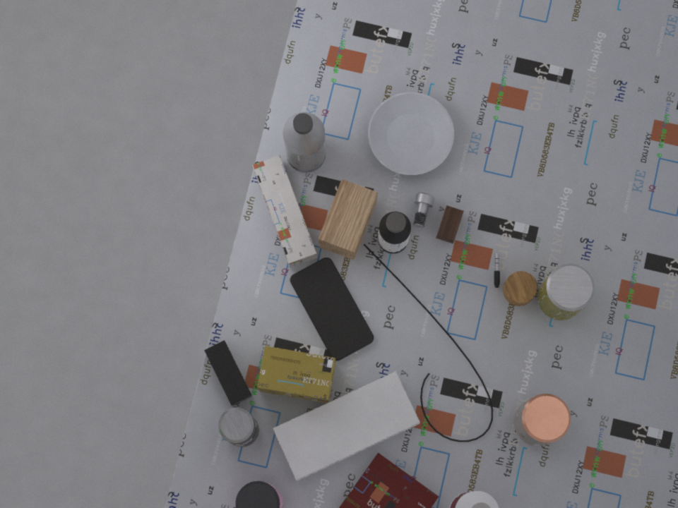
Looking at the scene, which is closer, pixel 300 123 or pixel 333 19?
pixel 300 123

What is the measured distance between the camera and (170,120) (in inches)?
122.23

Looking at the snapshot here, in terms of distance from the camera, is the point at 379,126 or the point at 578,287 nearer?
the point at 578,287

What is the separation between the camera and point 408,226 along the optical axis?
83.35 inches

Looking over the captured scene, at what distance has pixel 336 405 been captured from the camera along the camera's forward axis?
83.62 inches

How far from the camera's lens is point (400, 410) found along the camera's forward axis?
83.55 inches

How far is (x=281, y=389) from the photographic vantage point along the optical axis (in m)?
2.099

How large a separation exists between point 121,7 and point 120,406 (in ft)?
3.022

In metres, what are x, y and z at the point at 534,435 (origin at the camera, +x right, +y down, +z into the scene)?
(0.294, 0.273, 2.049)

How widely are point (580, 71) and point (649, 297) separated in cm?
39.3

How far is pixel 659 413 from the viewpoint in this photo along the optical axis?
2164 mm

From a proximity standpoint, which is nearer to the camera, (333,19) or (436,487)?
(436,487)

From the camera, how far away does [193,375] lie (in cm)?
299.6

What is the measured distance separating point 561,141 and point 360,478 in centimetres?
64.2

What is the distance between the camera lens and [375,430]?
6.944ft

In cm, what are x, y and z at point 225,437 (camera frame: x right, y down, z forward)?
(-16.8, 27.3, 202.8)

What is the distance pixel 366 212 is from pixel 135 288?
3.337 feet

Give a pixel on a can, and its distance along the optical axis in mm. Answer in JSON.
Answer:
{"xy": [542, 420], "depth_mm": 2053}
